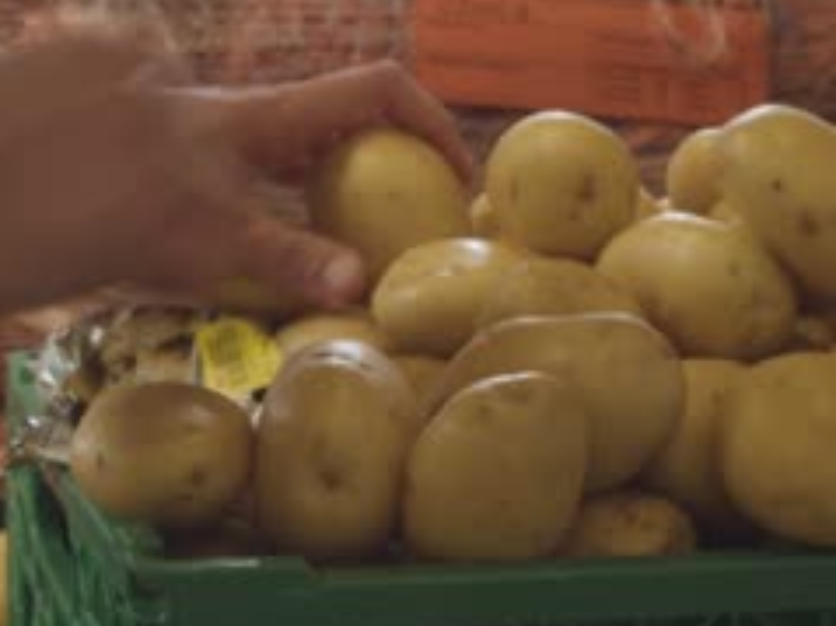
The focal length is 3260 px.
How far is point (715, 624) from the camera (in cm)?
127.1
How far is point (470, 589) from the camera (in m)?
1.25
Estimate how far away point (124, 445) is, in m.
1.31
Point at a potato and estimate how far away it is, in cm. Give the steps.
Location: (596, 372)
Edge pixels: (477, 337), (680, 417)
Size in pixels = sqrt((680 - 477)**2 + (417 - 337)**2) = 218 px
True size ~ 8.8 cm
Depth = focal length * true size / size in pixels = 3260 * 8.8 / 218 = 131.6 cm
